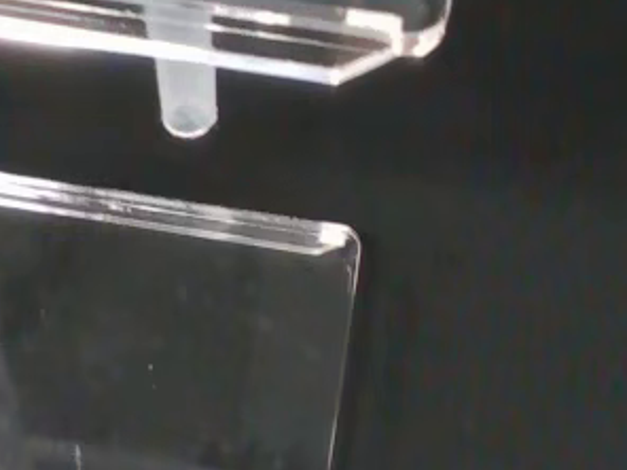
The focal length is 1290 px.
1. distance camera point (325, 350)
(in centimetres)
33.7cm
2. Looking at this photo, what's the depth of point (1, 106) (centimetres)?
37.2cm
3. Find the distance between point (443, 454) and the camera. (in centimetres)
32.7cm
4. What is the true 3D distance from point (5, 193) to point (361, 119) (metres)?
0.105m
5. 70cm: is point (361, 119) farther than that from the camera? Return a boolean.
False
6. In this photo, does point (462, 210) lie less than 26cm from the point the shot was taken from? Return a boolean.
False
